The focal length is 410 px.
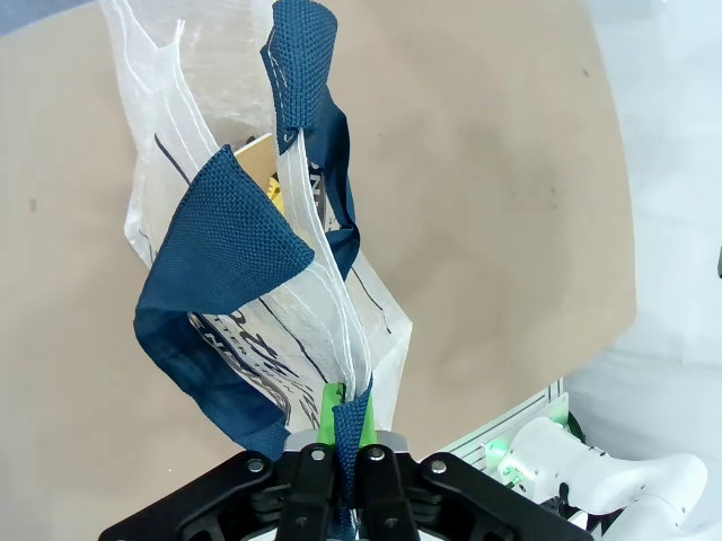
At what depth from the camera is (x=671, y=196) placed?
60.7cm

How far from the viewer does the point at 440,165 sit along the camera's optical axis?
1.488 feet

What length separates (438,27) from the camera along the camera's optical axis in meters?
0.431

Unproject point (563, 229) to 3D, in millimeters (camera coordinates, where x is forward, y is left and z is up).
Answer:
(562, -320, 76)

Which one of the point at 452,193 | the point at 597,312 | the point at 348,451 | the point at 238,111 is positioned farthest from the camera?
the point at 597,312

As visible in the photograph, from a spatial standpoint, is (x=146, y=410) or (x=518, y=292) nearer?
(x=146, y=410)

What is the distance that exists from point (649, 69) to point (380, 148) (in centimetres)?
60.4

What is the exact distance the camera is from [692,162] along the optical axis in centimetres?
54.8

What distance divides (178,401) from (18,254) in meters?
0.211

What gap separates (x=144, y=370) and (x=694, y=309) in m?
0.940

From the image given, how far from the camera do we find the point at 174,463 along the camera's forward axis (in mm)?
365

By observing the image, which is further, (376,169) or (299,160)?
(376,169)

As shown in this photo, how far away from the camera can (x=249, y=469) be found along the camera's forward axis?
9.2cm

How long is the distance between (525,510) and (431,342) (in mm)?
406

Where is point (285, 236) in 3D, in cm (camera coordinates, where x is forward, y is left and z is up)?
(10.9, 1.8, 1.2)

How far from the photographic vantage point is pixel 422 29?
0.422m

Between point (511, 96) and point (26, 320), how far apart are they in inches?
24.64

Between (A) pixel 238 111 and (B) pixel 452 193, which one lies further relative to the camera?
(B) pixel 452 193

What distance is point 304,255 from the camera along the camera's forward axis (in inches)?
4.44

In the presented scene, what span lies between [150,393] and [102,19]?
367mm

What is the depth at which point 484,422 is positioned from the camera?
0.534m

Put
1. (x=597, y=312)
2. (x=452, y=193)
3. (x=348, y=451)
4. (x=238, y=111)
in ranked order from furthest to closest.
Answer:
(x=597, y=312) > (x=452, y=193) > (x=238, y=111) > (x=348, y=451)

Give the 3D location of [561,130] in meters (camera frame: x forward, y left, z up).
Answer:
(0.544, -0.320, 0.229)
